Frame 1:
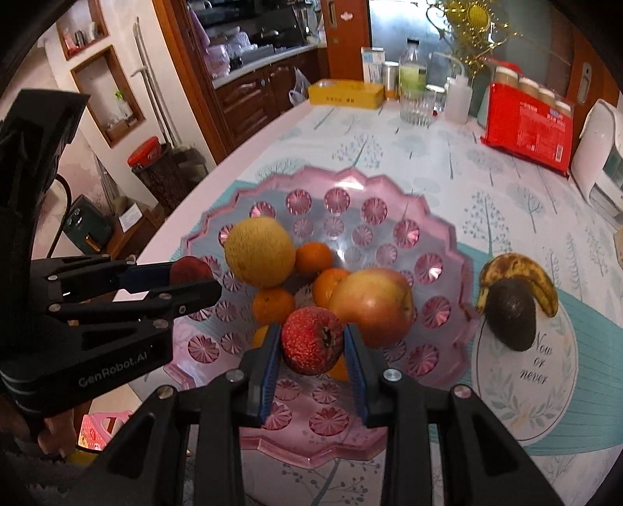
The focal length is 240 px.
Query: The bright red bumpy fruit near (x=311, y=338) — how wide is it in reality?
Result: Probably around 30 mm.
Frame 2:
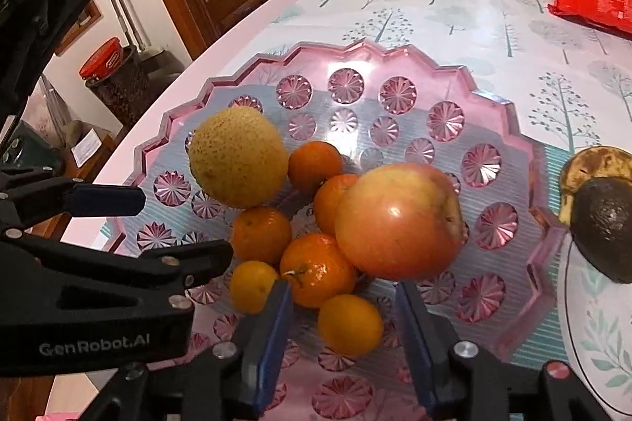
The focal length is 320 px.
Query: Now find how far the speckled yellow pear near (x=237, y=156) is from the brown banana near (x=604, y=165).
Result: ~270 mm
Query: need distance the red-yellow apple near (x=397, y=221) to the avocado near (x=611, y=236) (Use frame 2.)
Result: About 149 mm apart.
